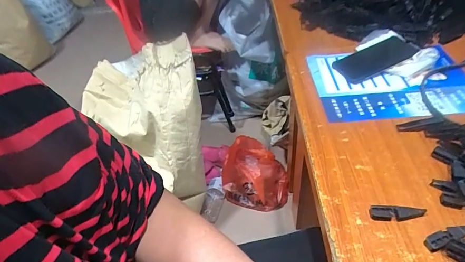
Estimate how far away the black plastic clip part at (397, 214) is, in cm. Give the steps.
Edge pixels: (368, 211), (425, 213)
Actual size ≈ 7.1 cm
Size in pixels = √((425 − 368)² + (213 − 211)²) = 57 px
Focal length ≈ 310 px
Depth = focal length × actual size / size in pixels = 310 × 7.1 / 57 = 38.6 cm
